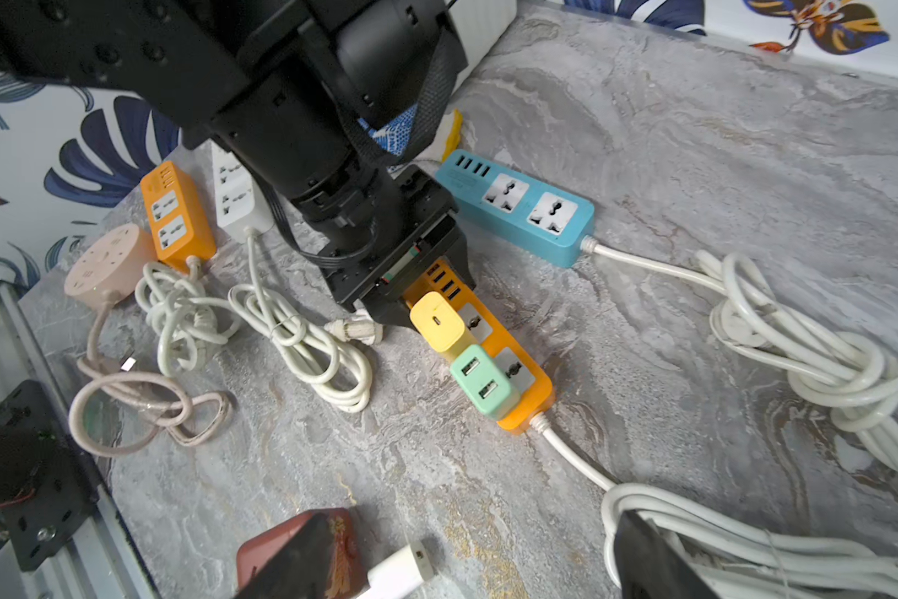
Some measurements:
- the green plug @ column 481, row 381 separation from fingertips (m): 0.145
- the yellow plug @ column 438, row 322 lateral offset relative to the gripper (m; use signs: + is right): -0.029
- jaw tips to the yellow plug @ column 438, row 322 forward along the approach axis (m): 0.167
- measured depth of the orange power strip (m): 0.263
- the orange power strip lateral side relative to the gripper: right
